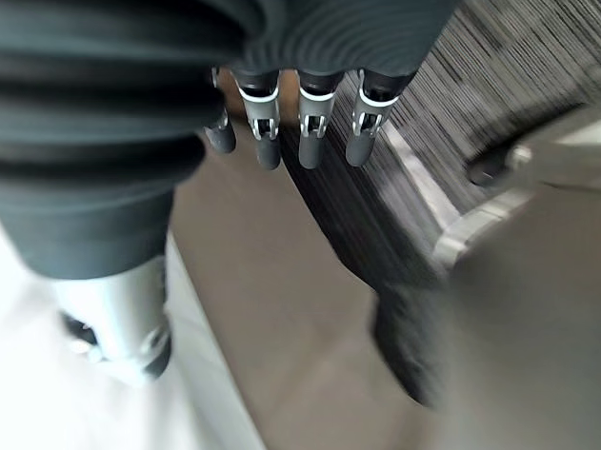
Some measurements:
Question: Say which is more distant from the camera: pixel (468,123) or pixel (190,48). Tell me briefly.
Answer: Looking at pixel (468,123) and pixel (190,48), the one further back is pixel (468,123).

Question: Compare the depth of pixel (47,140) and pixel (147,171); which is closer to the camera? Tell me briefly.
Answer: For pixel (47,140) versus pixel (147,171), closer to the camera is pixel (47,140).

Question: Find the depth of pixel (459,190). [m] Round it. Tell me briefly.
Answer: In this image, the depth of pixel (459,190) is roughly 0.69 meters.

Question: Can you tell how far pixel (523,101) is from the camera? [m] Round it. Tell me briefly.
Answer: From the viewpoint of this photo, pixel (523,101) is 0.60 meters away.

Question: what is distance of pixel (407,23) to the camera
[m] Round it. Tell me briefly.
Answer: Pixel (407,23) sits 0.07 meters from the camera.

